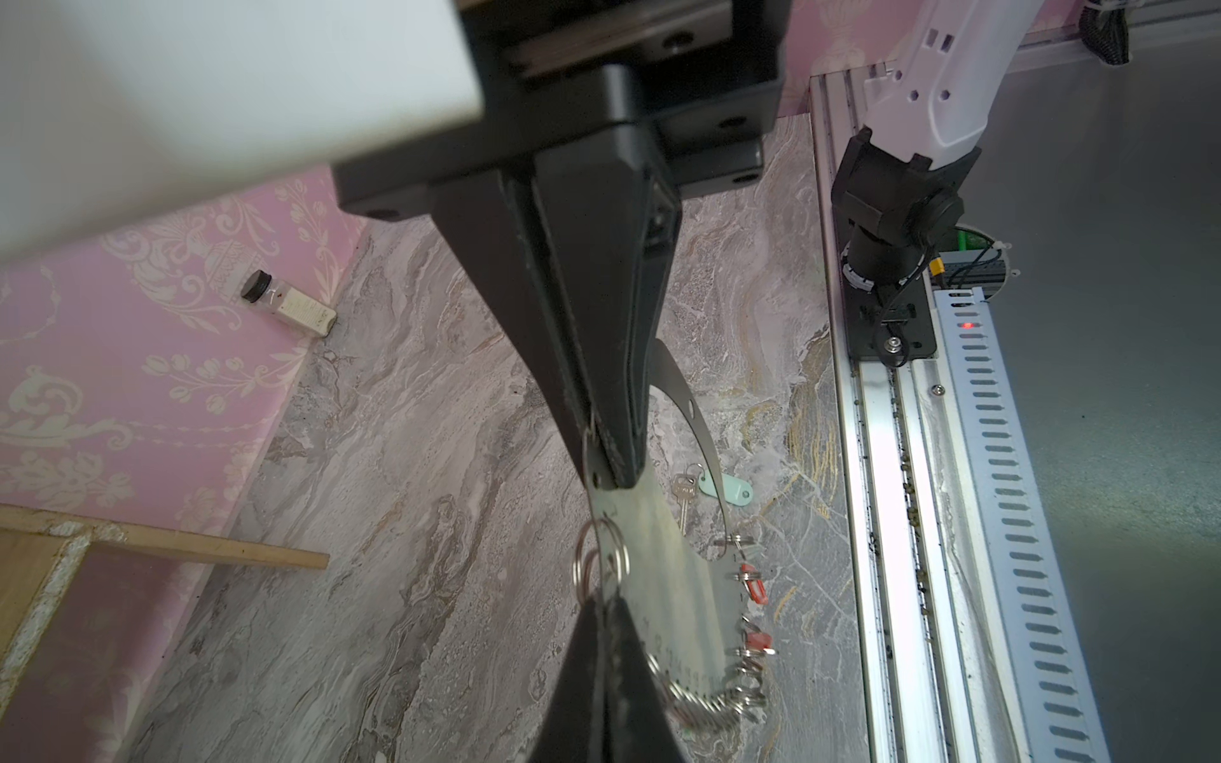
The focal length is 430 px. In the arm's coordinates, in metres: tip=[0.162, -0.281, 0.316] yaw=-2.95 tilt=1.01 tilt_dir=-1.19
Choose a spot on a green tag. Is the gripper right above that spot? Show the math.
Green tag: at (739, 491)
Where the gripper would land: (708, 631)
Offset right in the image ≈ 0.042 m
Offset up in the image ≈ 0.104 m
Image right, in the arm's axes = (cos(yaw), sin(yaw)) = (cos(-2.95), sin(-2.95)) = (-0.982, -0.190)
Image up, in the arm's axes = (-sin(yaw), cos(yaw)) = (0.190, -0.982)
Move = offset right * image right + offset up * image up = 0.042 * (-0.982, -0.190) + 0.104 * (0.190, -0.982) = (-0.021, -0.110) m
New position = tip + move = (0.162, -0.281) + (-0.021, -0.110) = (0.141, -0.391) m
Length of the move = sqrt((-0.021)^2 + (-0.110)^2) = 0.112 m
Lined up (within 0.02 m)? 0.112 >= 0.02, so no
